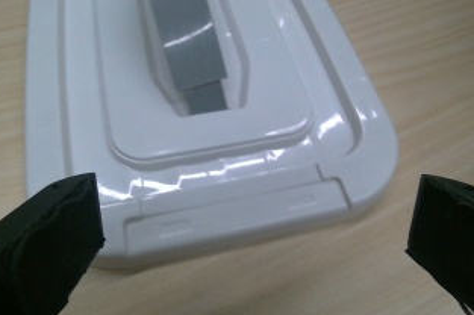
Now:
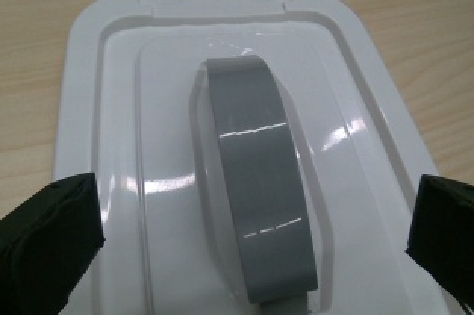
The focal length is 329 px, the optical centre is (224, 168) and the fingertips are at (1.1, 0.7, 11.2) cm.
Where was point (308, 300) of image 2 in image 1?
[227, 100]
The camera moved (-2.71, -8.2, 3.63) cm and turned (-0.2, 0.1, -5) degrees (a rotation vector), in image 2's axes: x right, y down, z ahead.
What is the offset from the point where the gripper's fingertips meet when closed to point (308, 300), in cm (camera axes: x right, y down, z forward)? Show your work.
In image 1: (227, 100)
Lens distortion: small
With the camera's turn undone = (227, 100) rotated by (0.2, -0.1, 5) degrees = (232, 99)
Shift in y = 99 - 300 = -201 px
Pixels from centre = 99 - 168 = -69 px
Depth = (focal length * move down - pixels from centre * move ahead) / shift = (329 * (-8.2) - (-69) * 3.63) / (-201) = (-2697.8 - (-250.47)) / (-201) = -2447.33 / (-201) = 12.2 cm
Right of the camera = (x - centre x) * depth / focal length = (308 - 224) * 12.2 / 329 = 3.1 cm
Down from the camera = (y - centre y) * depth / focal length = (300 - 168) * 12.2 / 329 = 4.9 cm
From the fingertips = (right, down, depth) - fingertips = (3.1, 4.9, 12.2) - (1.1, 0.7, 11.2) = (2.0, 4.2, 1.0) cm
Is that point where the fingertips would close? no
